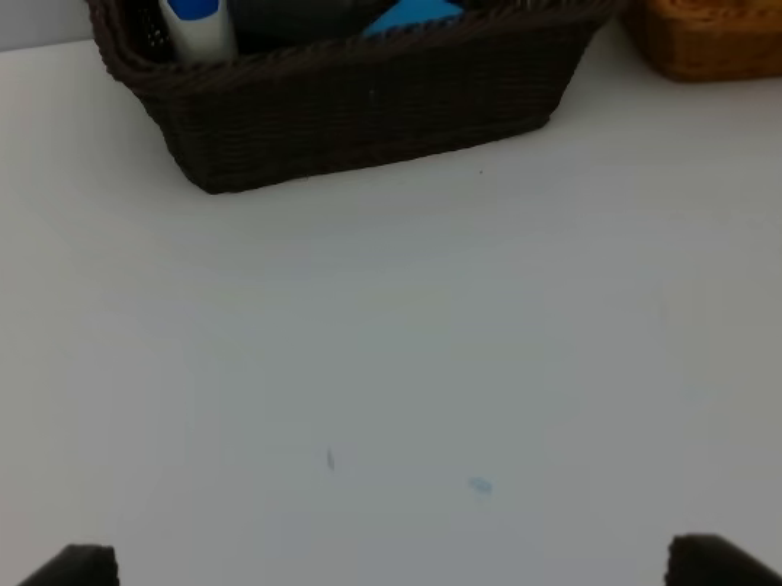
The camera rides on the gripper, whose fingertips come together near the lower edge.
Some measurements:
How far in the gripper's pointing direction does the brown basket @ (x=259, y=119) lie beyond the fingertips?
(A) 22.0 cm (B) 38.2 cm (C) 12.6 cm
B
In this wrist-cam shot, is the brown basket @ (x=259, y=119) right of the fingers?
(A) No (B) Yes
A
